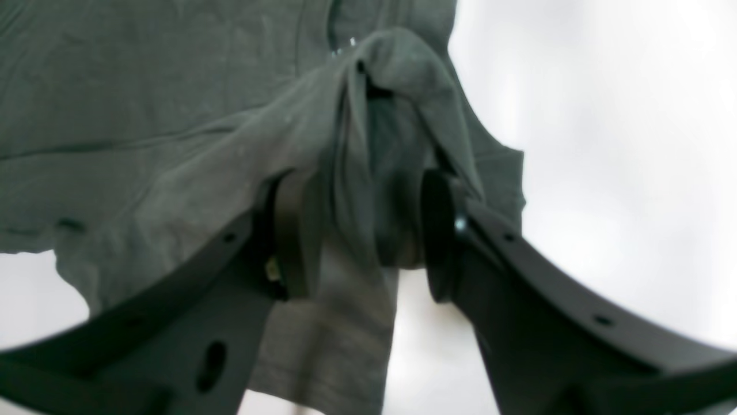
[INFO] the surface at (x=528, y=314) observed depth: 6.4 cm.
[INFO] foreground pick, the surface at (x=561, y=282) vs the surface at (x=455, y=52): The surface at (x=561, y=282).
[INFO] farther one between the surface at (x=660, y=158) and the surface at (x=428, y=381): The surface at (x=428, y=381).
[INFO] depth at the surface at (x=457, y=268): 9.0 cm.
